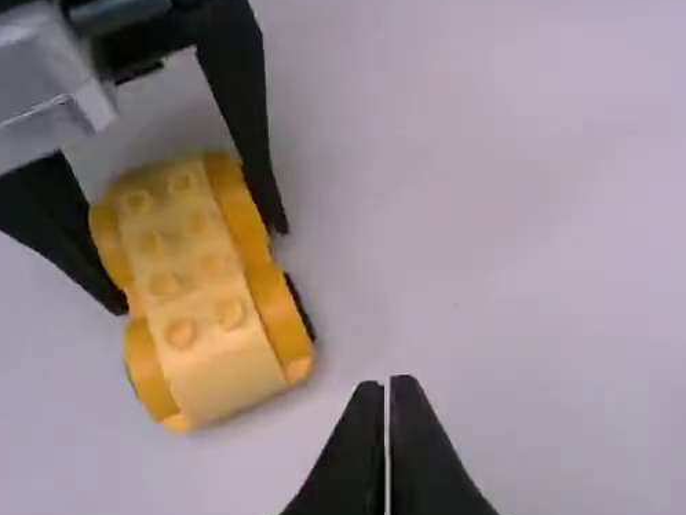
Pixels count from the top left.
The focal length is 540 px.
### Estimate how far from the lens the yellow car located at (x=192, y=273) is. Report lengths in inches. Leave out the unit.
6.8

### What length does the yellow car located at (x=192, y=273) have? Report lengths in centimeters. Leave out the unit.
9.2

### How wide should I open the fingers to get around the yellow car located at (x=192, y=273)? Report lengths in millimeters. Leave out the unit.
49

